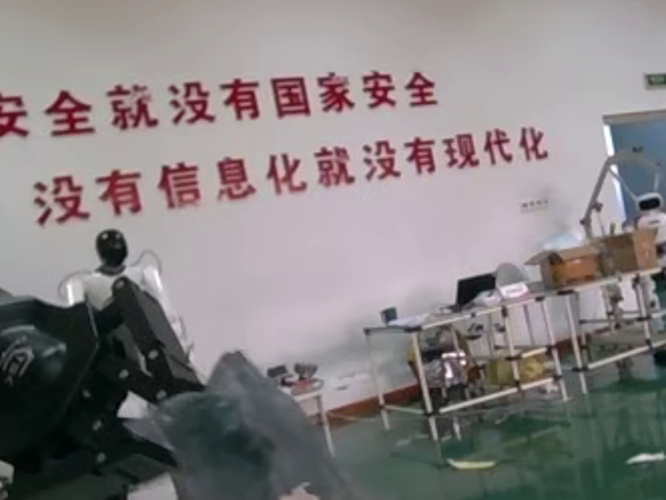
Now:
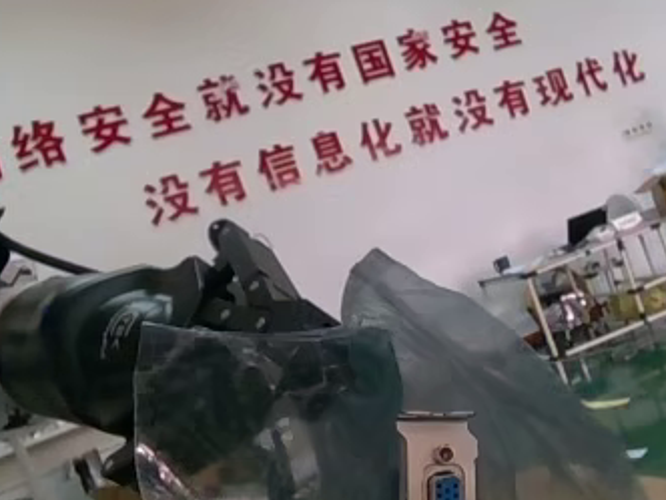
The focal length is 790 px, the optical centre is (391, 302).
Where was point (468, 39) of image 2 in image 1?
[386, 91]
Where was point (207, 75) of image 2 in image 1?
[119, 81]
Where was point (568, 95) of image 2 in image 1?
[474, 161]
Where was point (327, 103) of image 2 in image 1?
[239, 130]
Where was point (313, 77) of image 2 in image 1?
[229, 102]
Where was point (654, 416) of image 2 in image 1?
[516, 482]
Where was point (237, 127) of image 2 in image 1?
[143, 138]
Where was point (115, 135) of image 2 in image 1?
[12, 126]
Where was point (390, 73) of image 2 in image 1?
[305, 111]
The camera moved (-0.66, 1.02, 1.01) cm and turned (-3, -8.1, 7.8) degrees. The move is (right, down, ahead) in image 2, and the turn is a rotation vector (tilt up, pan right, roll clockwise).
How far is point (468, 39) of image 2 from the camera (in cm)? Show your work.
Same point in image 1: (386, 91)
Lens distortion: small
Without the rotation = (386, 91) rotated by (3, 8.1, -7.8) degrees = (467, 40)
Parallax in x = 467 - 468 = -1 px, too small to triangulate
Depth by eye ≈ 552.7 cm
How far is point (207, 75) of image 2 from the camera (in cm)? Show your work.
Same point in image 1: (119, 81)
Lens distortion: small
Without the rotation = (119, 81) rotated by (3, 8.1, -7.8) degrees = (207, 76)
Parallax in y = 76 - 75 = 1 px, too small to triangulate
Depth by eye ≈ 496.9 cm
